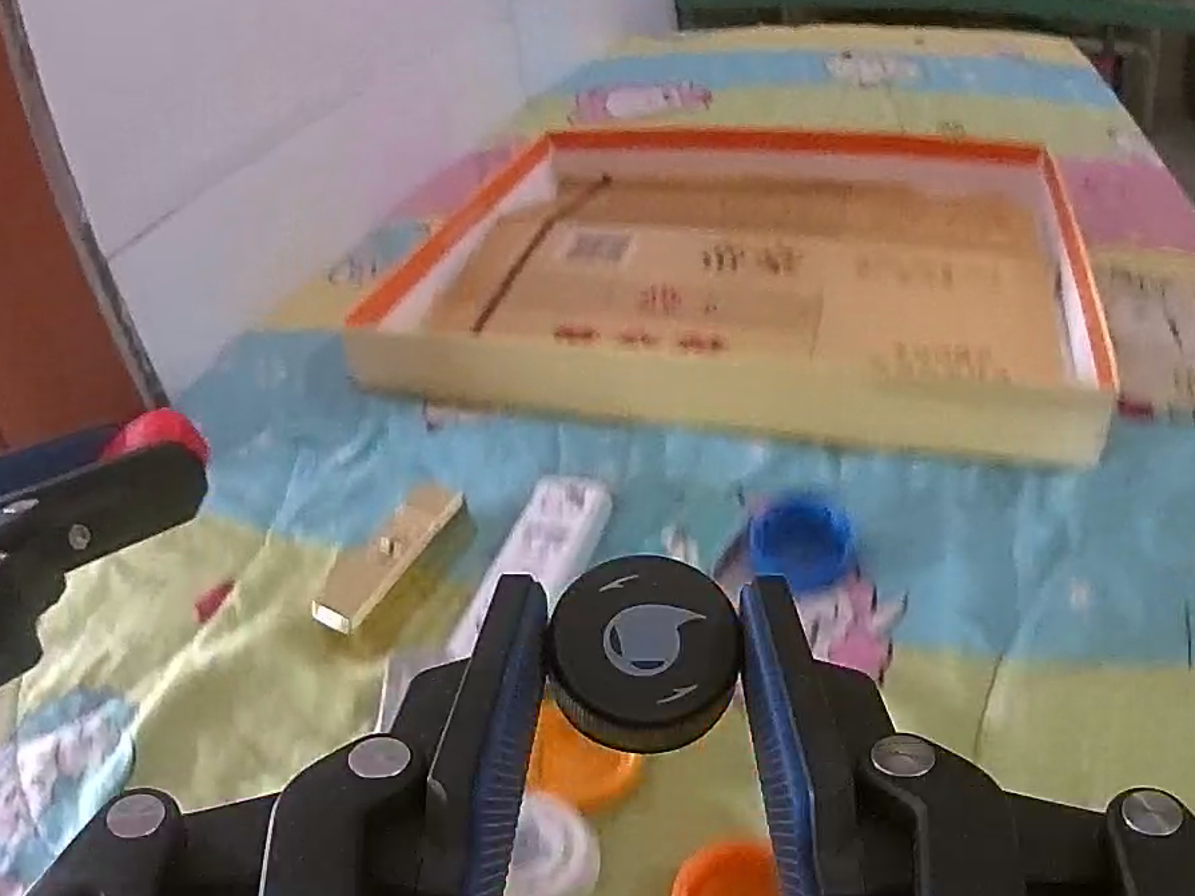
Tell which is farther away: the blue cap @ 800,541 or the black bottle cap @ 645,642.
That would be the blue cap.
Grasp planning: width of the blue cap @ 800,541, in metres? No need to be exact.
My estimate is 0.03 m.
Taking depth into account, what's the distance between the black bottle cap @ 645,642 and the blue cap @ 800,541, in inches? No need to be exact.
It comes to 5 in.
